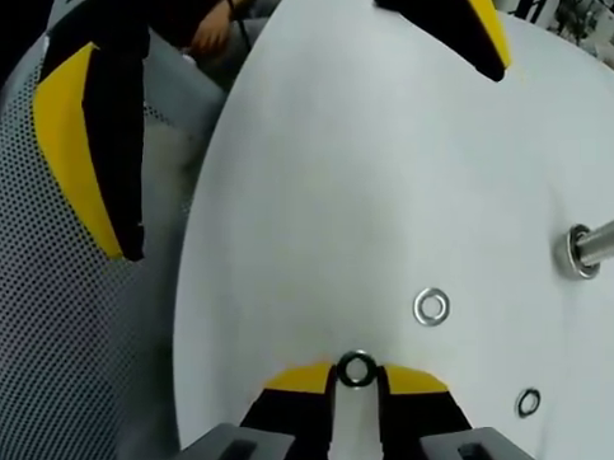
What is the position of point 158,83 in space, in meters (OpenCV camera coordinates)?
(-0.107, -0.102, 0.147)

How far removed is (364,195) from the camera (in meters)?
0.144

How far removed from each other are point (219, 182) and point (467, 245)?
15.0 centimetres

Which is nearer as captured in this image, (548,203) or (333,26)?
(548,203)

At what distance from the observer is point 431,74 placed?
0.569ft

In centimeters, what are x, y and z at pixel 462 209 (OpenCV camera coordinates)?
(8.6, -1.3, 13.3)

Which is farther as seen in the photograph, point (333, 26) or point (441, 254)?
point (333, 26)

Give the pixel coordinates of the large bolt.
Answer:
(609, 240)

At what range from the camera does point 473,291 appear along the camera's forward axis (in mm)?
117

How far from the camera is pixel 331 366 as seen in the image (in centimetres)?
10.0

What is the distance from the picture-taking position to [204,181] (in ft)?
0.539

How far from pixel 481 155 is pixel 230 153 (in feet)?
0.534

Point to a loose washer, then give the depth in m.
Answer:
(421, 308), 0.119 m

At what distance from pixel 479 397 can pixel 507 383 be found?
0.061 feet

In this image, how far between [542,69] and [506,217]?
229mm

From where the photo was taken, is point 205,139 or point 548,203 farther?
point 205,139

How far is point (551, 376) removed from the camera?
89 millimetres

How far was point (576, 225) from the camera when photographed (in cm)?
10.0

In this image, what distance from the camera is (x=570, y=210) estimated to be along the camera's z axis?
0.120 metres
